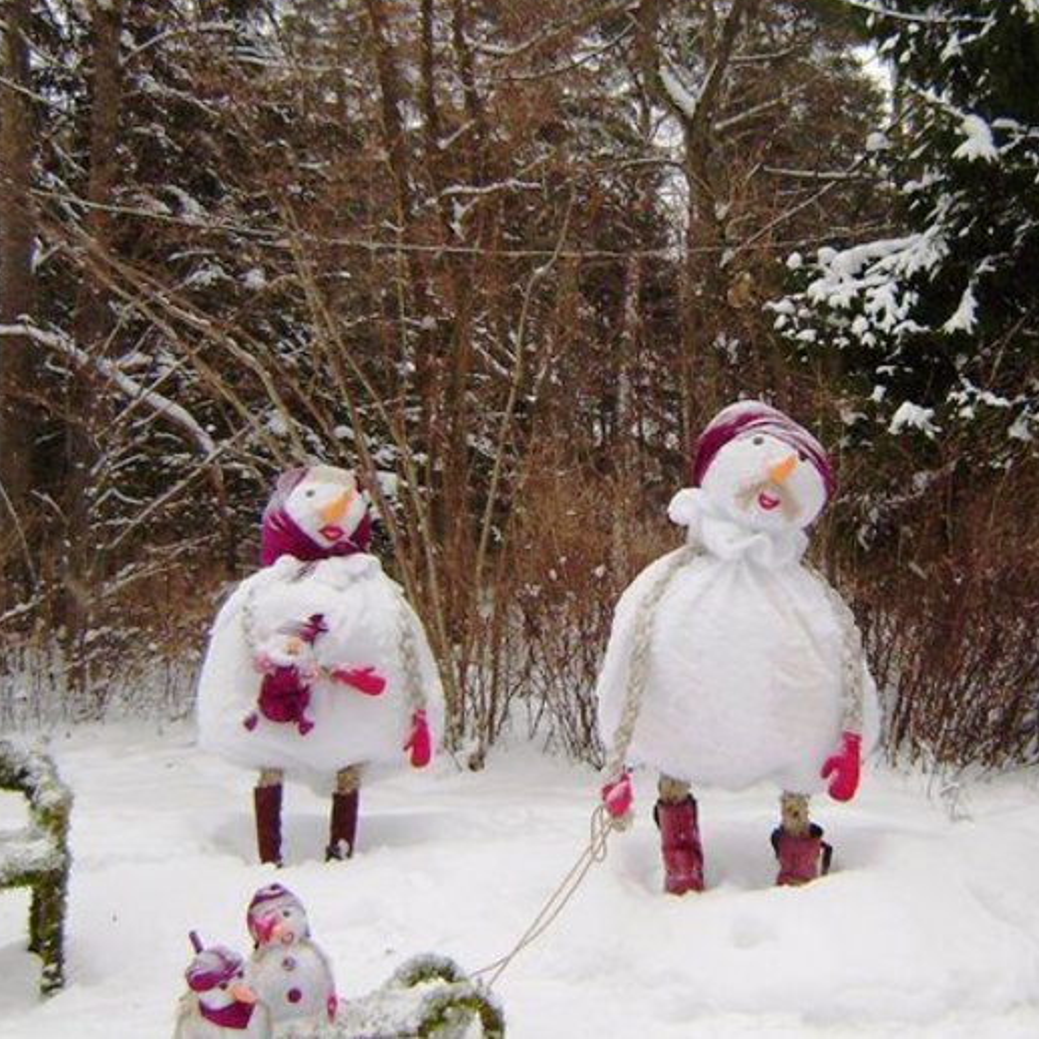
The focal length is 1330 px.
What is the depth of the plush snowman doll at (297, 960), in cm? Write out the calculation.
Edges: (262, 886), (313, 1038)
True size ≈ 38.4 cm
Size in pixels = √((313 - 262)² + (1038 - 886)²) = 160 px
Depth = focal length · true size / size in pixels = 1330 · 38.4 / 160 = 319.2 cm
